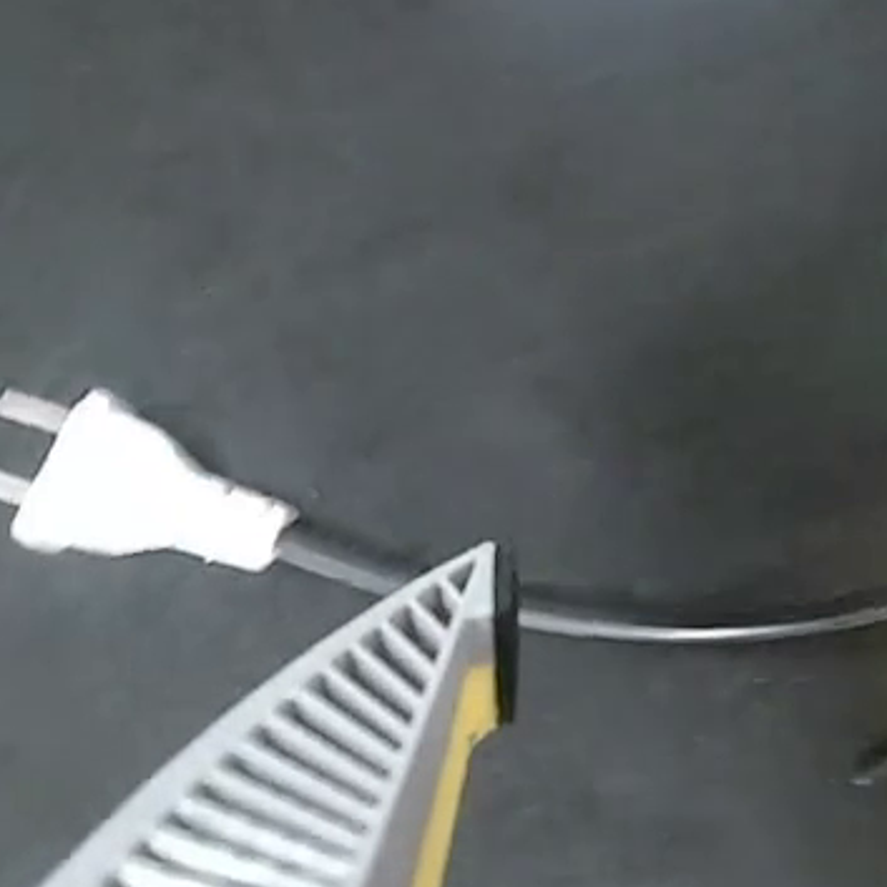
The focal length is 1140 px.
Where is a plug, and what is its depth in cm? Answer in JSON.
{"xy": [116, 491], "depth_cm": 18.1}
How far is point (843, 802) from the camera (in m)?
0.163
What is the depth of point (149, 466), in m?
0.181
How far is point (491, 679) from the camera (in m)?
0.115
